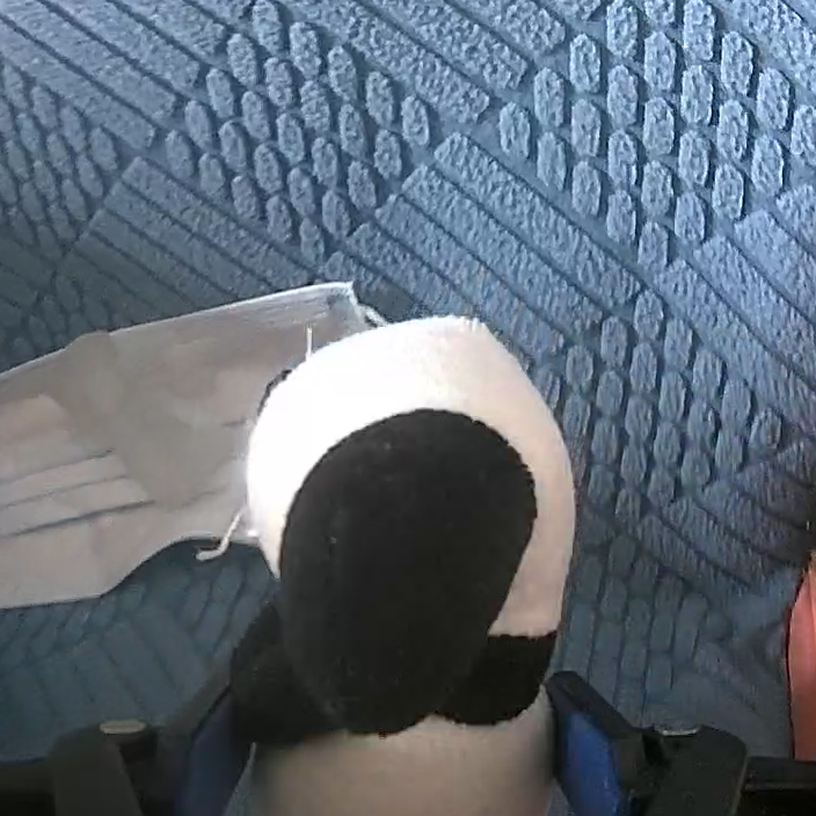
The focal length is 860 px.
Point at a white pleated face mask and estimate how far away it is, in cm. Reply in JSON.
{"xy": [103, 454], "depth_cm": 28.3}
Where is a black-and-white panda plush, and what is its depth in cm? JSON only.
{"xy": [413, 507], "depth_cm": 9.2}
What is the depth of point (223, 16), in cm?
18.5
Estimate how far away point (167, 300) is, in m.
0.26
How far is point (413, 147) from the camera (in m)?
0.20
